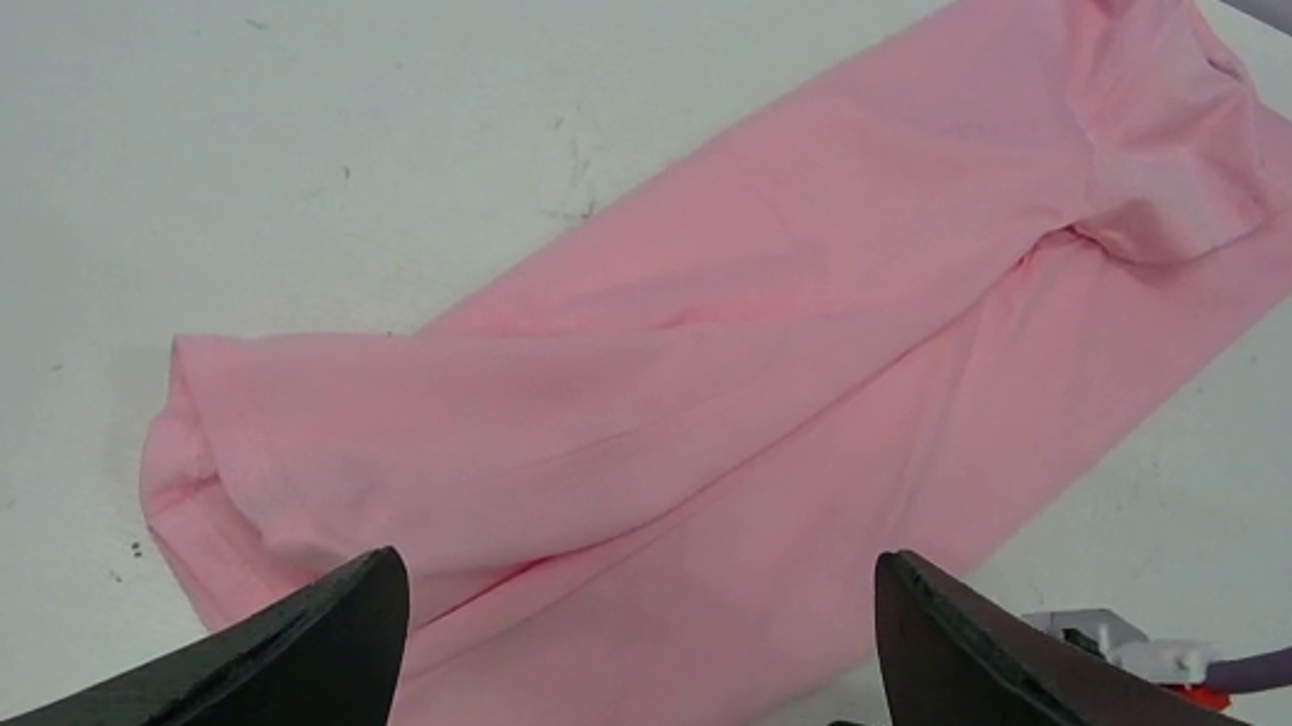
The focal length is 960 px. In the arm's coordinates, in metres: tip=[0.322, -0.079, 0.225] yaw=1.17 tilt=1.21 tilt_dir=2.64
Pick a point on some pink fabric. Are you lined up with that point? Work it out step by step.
Pink fabric: at (878, 320)
Where the gripper would land if lowered straight down: (504, 680)
Offset right in the picture ≈ 0.149 m
Offset up in the picture ≈ 0.159 m
Picture right, in the arm's axes = (cos(yaw), sin(yaw)) = (cos(1.17), sin(1.17)) = (0.390, 0.921)
Picture up, in the arm's axes = (-sin(yaw), cos(yaw)) = (-0.921, 0.390)
Move = offset right * picture right + offset up * picture up = 0.149 * (0.390, 0.921) + 0.159 * (-0.921, 0.390) = (-0.088, 0.199) m
New position = tip + move = (0.322, -0.079) + (-0.088, 0.199) = (0.234, 0.120) m
Distance to move = sqrt((-0.088)^2 + 0.199^2) = 0.218 m
Lined up (within 0.02 m)? 0.218 >= 0.02, so no
